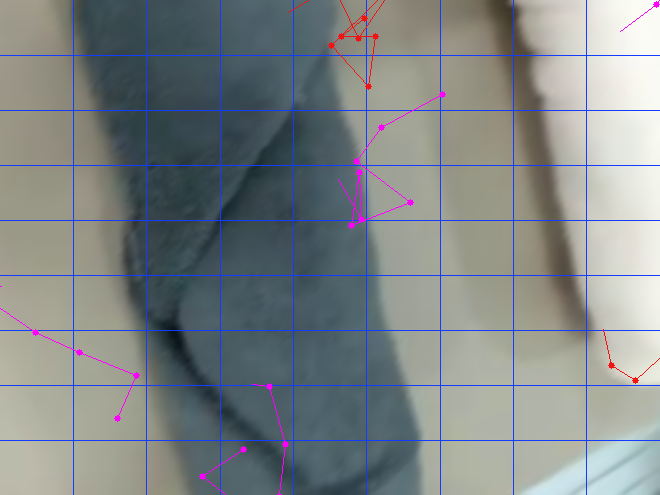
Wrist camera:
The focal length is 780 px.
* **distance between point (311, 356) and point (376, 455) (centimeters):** 4
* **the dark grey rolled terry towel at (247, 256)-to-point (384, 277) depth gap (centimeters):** 10
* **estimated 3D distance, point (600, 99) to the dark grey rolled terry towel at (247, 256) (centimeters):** 16
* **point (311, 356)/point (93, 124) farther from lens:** point (93, 124)
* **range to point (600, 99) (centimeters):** 29
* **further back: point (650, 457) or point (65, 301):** point (650, 457)
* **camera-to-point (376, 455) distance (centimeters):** 25
